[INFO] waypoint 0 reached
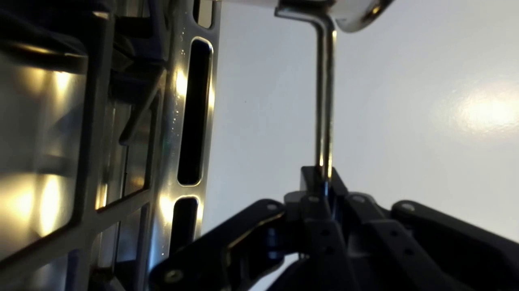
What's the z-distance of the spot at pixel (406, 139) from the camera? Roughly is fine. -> around 349 mm
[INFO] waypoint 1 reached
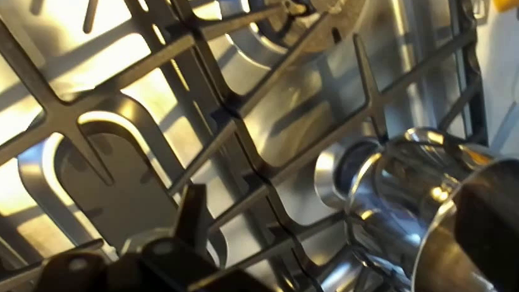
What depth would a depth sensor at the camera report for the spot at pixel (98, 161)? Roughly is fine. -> around 358 mm
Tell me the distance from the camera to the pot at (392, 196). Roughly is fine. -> around 441 mm
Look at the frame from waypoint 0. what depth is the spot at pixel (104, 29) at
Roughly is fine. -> around 139 mm
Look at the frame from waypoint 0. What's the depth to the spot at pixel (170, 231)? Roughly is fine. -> around 270 mm
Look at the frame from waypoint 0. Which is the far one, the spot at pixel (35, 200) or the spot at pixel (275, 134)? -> the spot at pixel (275, 134)
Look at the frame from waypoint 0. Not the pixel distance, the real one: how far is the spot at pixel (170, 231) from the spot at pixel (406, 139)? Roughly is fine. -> around 279 mm
